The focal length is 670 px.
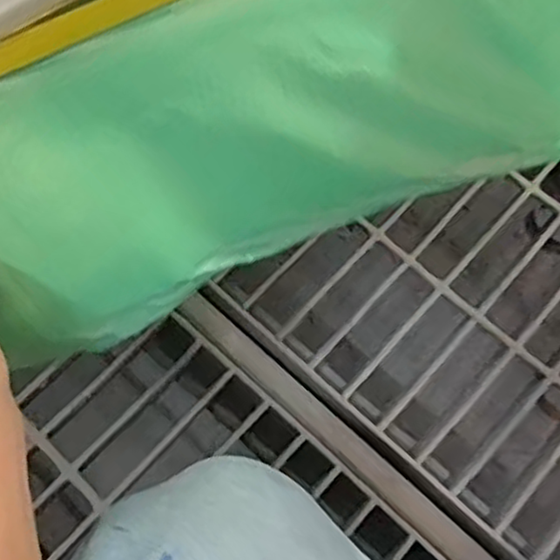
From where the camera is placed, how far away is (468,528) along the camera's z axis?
1.982 feet

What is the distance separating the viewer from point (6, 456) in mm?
229

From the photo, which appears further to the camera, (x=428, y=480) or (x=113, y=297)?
(x=428, y=480)

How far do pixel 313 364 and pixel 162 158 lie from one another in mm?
379

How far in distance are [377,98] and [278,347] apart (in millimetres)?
330

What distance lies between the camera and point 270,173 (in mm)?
324

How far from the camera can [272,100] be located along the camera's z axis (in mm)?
304

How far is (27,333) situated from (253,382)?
32.0 cm

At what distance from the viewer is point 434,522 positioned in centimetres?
59.9

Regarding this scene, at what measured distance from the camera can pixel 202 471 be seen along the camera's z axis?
311mm

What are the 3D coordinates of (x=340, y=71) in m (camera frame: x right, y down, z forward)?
(0.024, -0.093, 0.313)

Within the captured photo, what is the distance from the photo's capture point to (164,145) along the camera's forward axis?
0.291m

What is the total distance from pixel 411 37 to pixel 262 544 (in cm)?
23.2

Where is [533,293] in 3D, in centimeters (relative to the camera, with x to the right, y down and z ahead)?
(34.3, 2.0, 104.7)

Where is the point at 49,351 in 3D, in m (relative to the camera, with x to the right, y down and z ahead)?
(-0.115, 0.036, 0.320)

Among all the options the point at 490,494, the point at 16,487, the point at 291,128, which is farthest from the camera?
the point at 490,494

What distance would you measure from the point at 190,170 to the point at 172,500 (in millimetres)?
148

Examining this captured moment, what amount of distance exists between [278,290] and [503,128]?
1.991ft

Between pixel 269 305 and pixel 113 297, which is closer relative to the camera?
pixel 113 297

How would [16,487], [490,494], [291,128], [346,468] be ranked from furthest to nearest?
[490,494]
[346,468]
[291,128]
[16,487]

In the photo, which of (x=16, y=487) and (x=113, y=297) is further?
(x=113, y=297)

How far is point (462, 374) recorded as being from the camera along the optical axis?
0.972 m

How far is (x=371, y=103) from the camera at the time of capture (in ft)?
1.077
